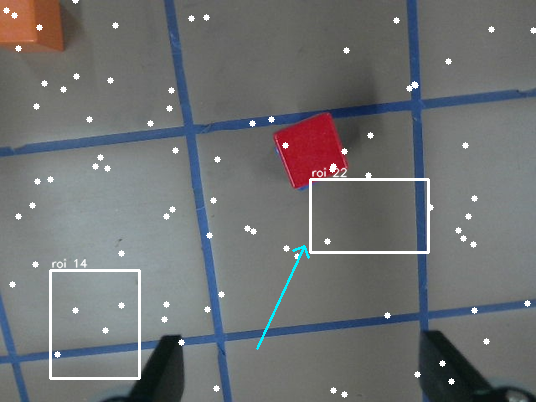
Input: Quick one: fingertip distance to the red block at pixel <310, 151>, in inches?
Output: 7.4 inches
